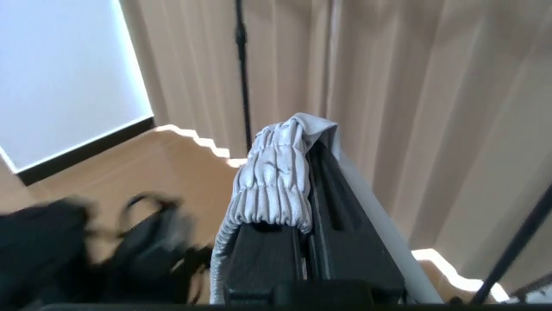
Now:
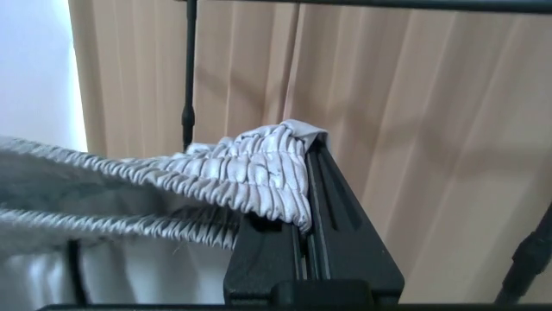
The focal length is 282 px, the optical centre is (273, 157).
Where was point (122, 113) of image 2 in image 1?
[175, 48]
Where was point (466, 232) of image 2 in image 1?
[539, 118]
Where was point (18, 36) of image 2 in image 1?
out of view
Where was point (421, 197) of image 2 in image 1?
[488, 86]
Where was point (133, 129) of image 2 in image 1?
[186, 62]
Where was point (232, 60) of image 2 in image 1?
out of view
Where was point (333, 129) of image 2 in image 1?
[390, 27]
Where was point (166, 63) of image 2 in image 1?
out of view
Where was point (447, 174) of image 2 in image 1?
[521, 55]
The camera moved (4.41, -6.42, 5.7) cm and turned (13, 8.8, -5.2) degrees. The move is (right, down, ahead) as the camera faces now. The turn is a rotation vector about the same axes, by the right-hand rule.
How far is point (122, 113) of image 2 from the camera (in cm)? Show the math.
Match in image 1: (175, 48)
Lens distortion: small
Without the rotation = (175, 48) rotated by (-13, -8.8, 5.2) degrees = (139, 102)
Shift in x = 139 - 122 = 17 px
Pixels from centre = 139 - 273 = -134 px
Depth = (focal length * move right - pixels from centre * move ahead) / shift = (282 * 4.41 - (-134) * 5.7) / 17 = (1243.62 - (-763.8)) / 17 = 2007.42 / 17 = 118.1 cm
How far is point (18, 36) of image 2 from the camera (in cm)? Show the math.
Match in image 1: out of view, so can't triangulate
Estimated depth: about 130.5 cm
